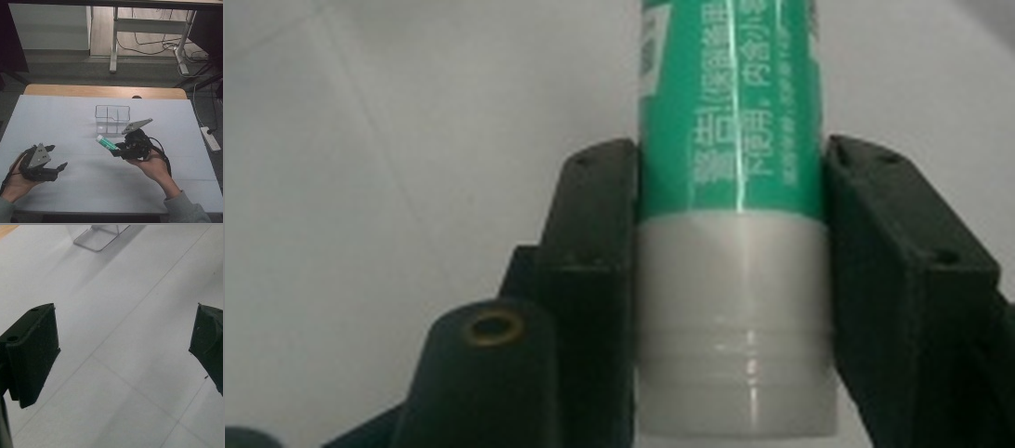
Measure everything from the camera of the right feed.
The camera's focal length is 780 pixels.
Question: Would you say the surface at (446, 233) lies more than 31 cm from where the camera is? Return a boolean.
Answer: False

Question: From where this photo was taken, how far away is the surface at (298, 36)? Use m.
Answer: 0.265 m

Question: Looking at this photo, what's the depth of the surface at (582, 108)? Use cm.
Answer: 23.1 cm

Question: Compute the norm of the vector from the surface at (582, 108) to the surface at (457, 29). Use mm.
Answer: 55 mm

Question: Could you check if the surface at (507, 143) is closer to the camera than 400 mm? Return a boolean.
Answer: True

